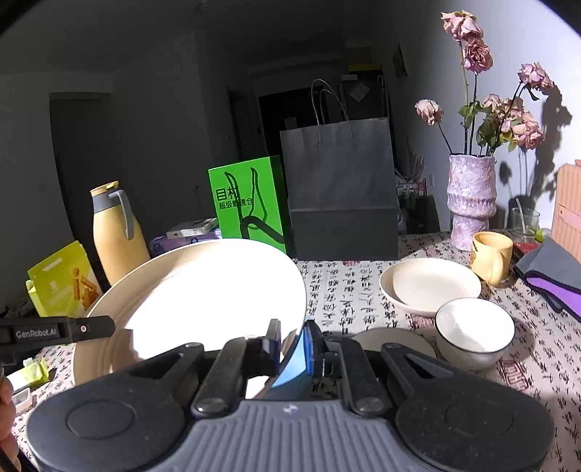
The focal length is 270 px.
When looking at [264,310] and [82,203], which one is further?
[82,203]

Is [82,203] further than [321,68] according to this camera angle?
No

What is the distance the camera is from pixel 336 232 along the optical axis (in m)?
0.641

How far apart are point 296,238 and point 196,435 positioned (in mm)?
649

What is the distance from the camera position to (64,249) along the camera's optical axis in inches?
20.36

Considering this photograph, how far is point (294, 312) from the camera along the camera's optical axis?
15.7 cm

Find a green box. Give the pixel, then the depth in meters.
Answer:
(247, 200), 0.668 meters

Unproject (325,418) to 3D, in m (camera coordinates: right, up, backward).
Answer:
(0.007, -0.034, -0.051)

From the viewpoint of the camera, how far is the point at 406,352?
0.080m

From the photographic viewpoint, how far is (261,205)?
0.667 m

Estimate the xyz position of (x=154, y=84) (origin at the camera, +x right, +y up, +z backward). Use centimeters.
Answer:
(-158.7, 206.8, -232.1)

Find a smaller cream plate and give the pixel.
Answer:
[430,285]

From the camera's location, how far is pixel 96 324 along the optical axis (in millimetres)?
177

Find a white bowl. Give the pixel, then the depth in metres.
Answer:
(473, 332), 0.323 metres

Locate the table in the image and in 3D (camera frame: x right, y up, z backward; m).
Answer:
[348, 287], at (0.117, -0.051, -0.547)

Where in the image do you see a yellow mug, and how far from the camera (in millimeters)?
(490, 256), 426 millimeters

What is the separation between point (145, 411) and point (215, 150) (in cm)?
313.7

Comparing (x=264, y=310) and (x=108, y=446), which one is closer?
(x=108, y=446)

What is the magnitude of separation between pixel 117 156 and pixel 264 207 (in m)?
3.100

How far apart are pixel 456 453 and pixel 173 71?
341.4 cm

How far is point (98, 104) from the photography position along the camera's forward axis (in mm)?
2354

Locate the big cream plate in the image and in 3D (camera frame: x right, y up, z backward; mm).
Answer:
(203,301), at (-71, -32, -210)

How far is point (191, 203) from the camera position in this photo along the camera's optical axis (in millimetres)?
2890
